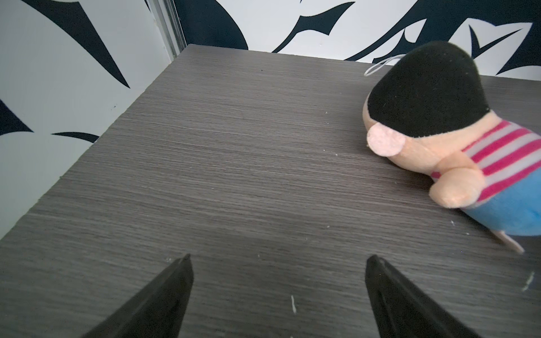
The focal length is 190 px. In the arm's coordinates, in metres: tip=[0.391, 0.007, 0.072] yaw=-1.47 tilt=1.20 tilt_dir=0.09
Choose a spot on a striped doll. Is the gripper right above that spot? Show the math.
Striped doll: pixel (439, 131)
Spot straight below the gripper: (272, 290)
Error right in the image: about 0.129 m
Error up in the image: about 0.091 m
Image right, in the arm's axes = (cos(yaw), sin(yaw)) = (cos(-1.47), sin(-1.47)) = (0.101, -0.995)
Image up, in the arm's axes = (-sin(yaw), cos(yaw)) = (0.995, 0.101)
Move = error right * image right + error up * image up = 0.129 * (0.101, -0.995) + 0.091 * (0.995, 0.101) = (0.104, -0.119) m
Target = tip + move = (0.391, 0.007) + (0.104, -0.119) = (0.495, -0.112) m
Length of the move = sqrt(0.104^2 + (-0.119)^2) = 0.158 m
Lined up (within 0.02 m)? 0.158 >= 0.02, so no
